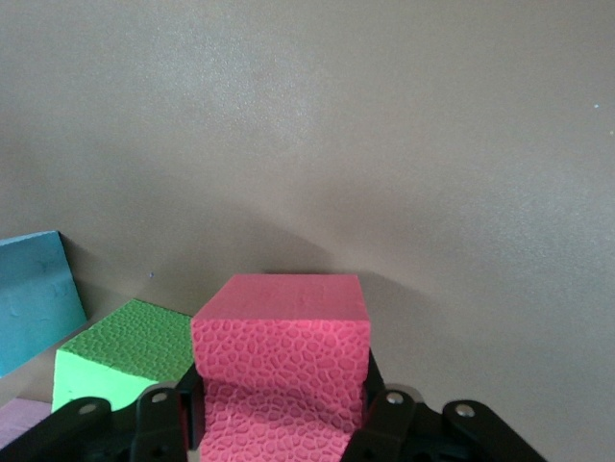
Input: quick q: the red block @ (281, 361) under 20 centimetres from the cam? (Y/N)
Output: Y
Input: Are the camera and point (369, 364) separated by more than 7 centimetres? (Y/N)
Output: Y
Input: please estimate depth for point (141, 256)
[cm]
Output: That's 21.5 centimetres.
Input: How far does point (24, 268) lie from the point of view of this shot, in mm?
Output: It's 193 millimetres away.
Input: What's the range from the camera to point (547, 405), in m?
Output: Approximately 0.207 metres.
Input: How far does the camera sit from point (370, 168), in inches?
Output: Around 7.5 inches.
